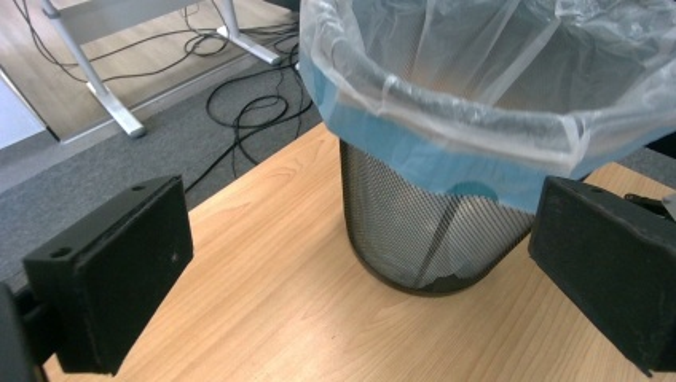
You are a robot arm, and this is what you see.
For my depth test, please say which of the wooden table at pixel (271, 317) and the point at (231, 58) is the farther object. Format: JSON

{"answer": "point at (231, 58)"}

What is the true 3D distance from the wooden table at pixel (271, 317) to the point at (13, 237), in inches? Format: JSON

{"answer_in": 50.7}

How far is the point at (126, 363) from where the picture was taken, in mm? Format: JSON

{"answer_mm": 346}

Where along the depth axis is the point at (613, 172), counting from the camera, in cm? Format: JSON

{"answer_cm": 49.3}

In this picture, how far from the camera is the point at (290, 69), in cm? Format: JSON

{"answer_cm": 174.6}

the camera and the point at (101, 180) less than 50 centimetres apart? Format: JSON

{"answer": false}

